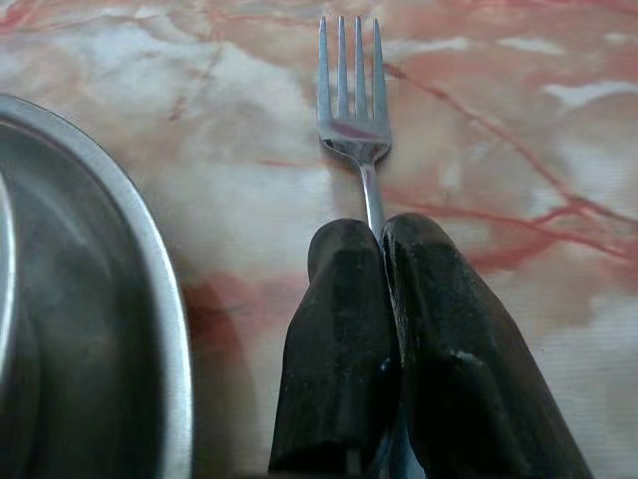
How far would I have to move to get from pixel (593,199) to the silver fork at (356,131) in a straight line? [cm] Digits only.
7.7
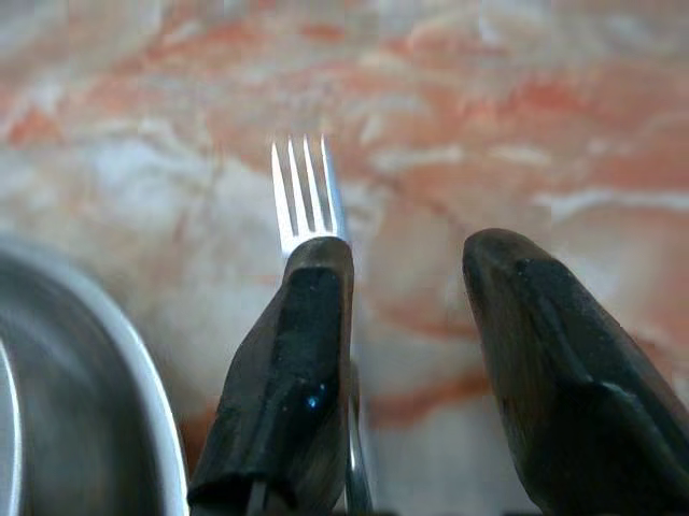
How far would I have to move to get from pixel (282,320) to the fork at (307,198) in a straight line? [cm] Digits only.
10.1
